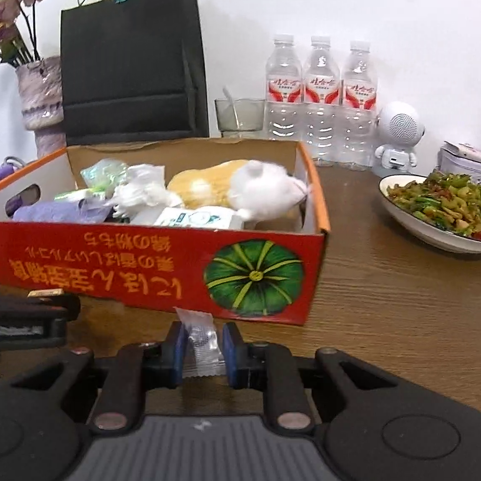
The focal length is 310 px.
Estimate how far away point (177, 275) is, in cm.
19.7
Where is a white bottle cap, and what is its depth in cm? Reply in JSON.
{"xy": [357, 45], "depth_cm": 37.8}
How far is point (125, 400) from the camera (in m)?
0.063
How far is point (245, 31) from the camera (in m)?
0.448
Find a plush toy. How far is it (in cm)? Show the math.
Pixel: (261, 193)
Opposite edges: (244, 165), (283, 215)
Span in the image = sqrt((283 - 244)^2 + (215 - 165)^2) = 63 px
True span: about 5.1 cm
Depth = focal length * true span / span in the image = 310 * 5.1 / 63 = 25.1 cm
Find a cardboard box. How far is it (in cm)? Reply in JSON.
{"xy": [245, 274], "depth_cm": 18.4}
